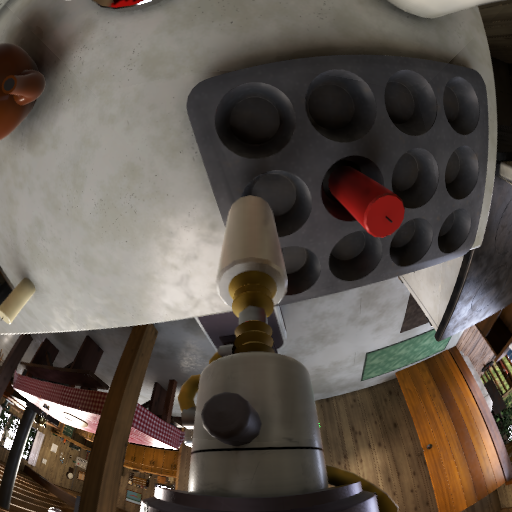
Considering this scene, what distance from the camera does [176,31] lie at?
0.148m

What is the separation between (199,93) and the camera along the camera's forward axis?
164 mm

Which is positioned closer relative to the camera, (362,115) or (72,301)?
(362,115)

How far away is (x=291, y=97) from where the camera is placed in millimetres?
169

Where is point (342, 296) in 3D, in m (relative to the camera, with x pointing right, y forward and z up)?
(0.606, 1.565, -0.284)

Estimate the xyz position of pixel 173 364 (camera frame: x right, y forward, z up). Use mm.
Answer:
(-793, 2016, -1043)

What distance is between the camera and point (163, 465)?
422.6 cm

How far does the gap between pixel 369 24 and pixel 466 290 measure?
70.2cm

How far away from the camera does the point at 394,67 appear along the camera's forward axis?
0.474ft

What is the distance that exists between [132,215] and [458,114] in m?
0.433

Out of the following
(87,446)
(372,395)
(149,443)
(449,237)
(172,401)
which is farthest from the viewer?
(87,446)

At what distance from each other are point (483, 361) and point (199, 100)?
235.12 inches

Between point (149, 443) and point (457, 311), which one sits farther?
point (149, 443)

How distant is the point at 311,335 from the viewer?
70.44 inches

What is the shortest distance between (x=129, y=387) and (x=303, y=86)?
1.649 meters

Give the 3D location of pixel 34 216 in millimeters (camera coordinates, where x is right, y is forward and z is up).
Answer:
(-337, 245, 60)

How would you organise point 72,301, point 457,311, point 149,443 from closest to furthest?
point 72,301 → point 457,311 → point 149,443

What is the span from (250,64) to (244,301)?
0.215 metres

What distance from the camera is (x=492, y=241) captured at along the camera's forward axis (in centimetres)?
40.5

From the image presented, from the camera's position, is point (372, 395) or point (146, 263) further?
point (372, 395)

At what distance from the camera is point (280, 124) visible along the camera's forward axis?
0.679ft

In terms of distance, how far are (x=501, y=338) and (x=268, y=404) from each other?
250.5 cm

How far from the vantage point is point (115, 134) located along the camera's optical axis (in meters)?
0.203
